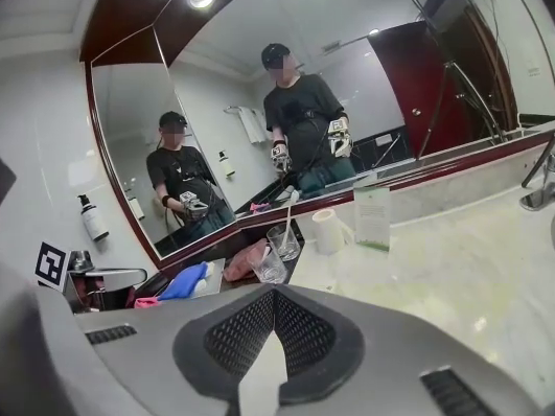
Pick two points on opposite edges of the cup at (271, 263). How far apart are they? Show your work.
True span ≈ 7.0 cm
Edges: (256, 273), (280, 258)
Apparent span = √((280 - 256)² + (273 - 258)²) = 28 px
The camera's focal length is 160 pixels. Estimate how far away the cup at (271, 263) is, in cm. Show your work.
Distance = focal length · true span / apparent span = 160 · 7.0 / 28 = 40.0 cm
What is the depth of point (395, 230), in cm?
35.3
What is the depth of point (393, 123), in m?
1.819
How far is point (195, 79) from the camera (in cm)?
94.0
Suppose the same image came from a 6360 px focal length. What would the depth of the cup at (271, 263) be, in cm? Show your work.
Distance = focal length · true span / apparent span = 6360 · 7.0 / 28 = 1590.0 cm
